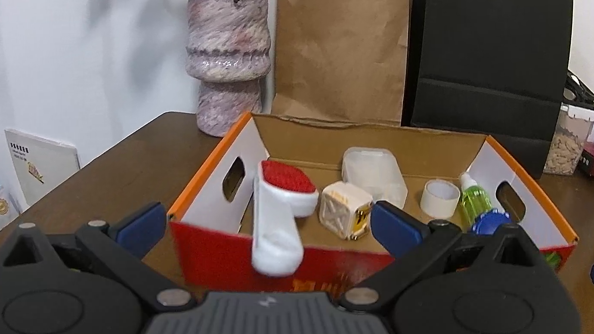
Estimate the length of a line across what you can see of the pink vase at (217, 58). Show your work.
Real span ≈ 12.7 cm
Opposite edges: (187, 58), (269, 58)
Apparent span = 269 − 187 = 82 px
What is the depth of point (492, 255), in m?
0.069
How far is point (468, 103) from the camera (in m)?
0.394
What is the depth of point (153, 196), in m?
0.353
